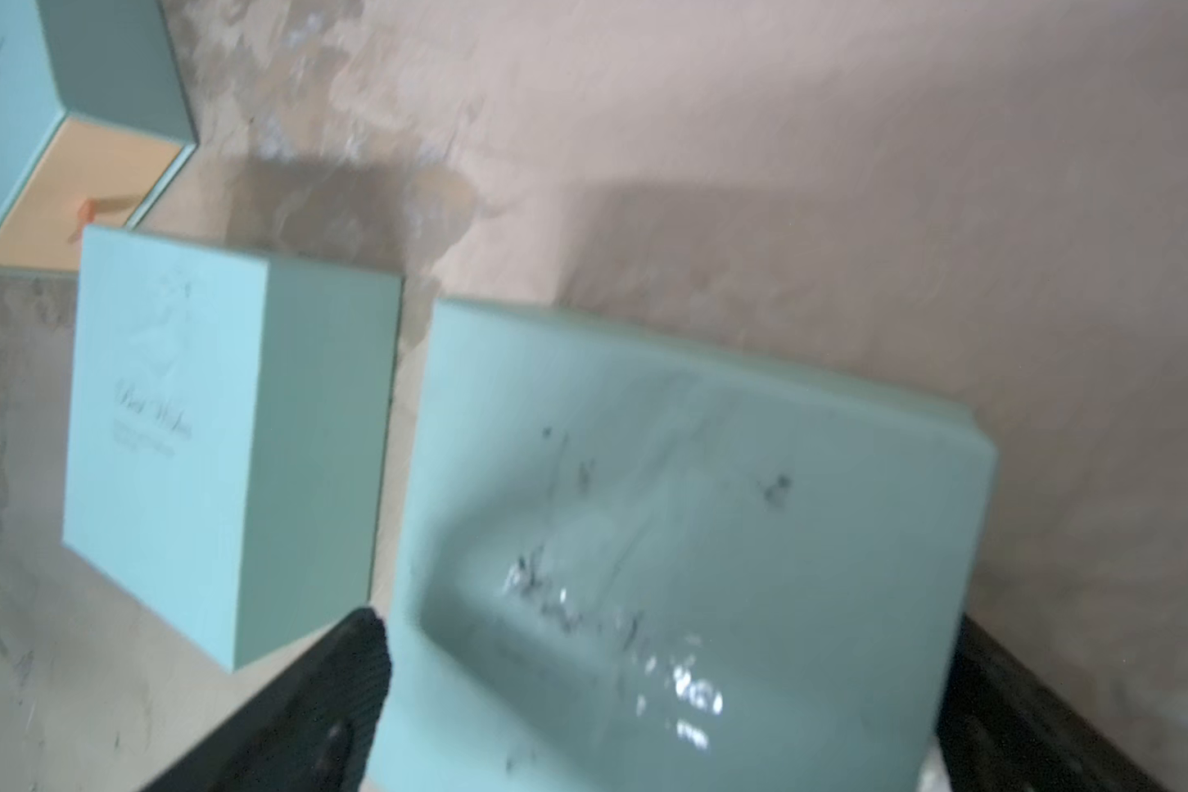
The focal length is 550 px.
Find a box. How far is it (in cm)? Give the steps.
Position in the image: (235, 355)
Edge pixels: (201, 647), (243, 253)
Apparent span = √((243 - 201)² + (647 - 253)²) = 396 px
True span ≈ 9.2 cm
Depth = focal length × true span / apparent span = 550 × 9.2 / 396 = 12.8 cm
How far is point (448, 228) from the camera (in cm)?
15.0
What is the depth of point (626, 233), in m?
0.127
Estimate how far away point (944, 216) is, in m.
0.099
